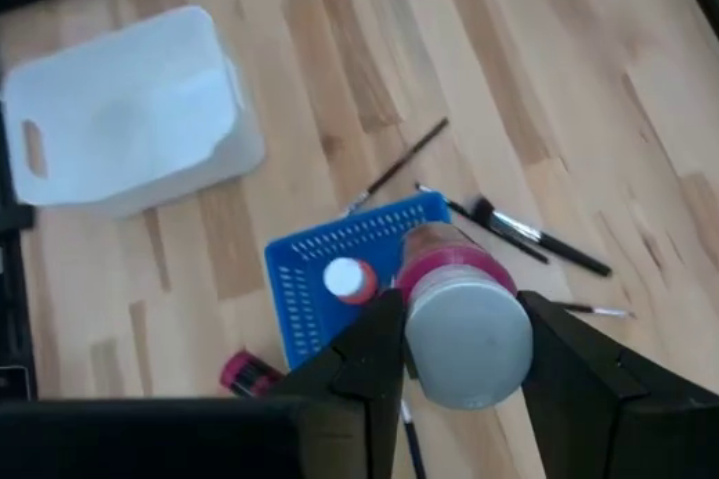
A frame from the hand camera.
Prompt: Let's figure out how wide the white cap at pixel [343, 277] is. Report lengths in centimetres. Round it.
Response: approximately 3 centimetres

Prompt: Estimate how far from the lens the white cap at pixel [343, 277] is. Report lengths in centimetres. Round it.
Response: approximately 31 centimetres

